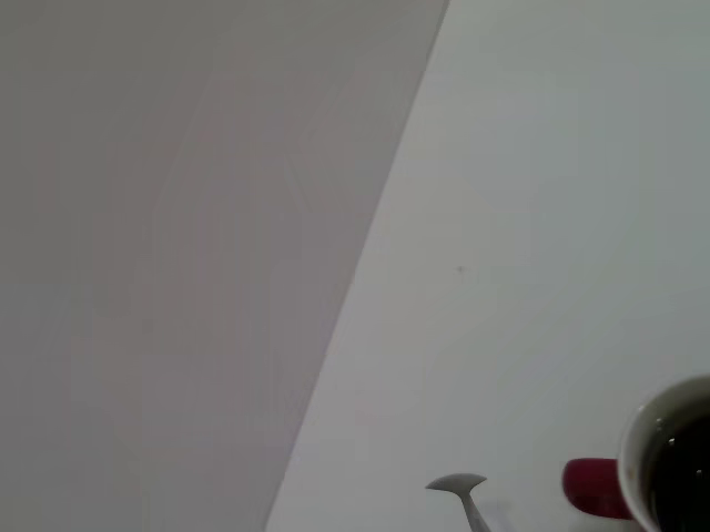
Query: depth check: the spot at pixel 18,20 beyond the spot at pixel 244,141?
Result: No
Query: Compute the depth of the spot at pixel 29,330 in camera coordinates. (in cm) Round it. Tell me briefly.
Result: Estimated at 37 cm.
Query: From the camera's point of view, which is nearer: the spot at pixel 235,370 or the spot at pixel 124,440? Tell me briefly.
Result: The spot at pixel 124,440 is in front.
Query: 30 cm: is the spot at pixel 302,413 farther than that from the camera?
Result: Yes
Query: From this vantage point, how far off is the spot at pixel 427,65? (in cm) Round it. Tell me briefly.
Result: Estimated at 67 cm.
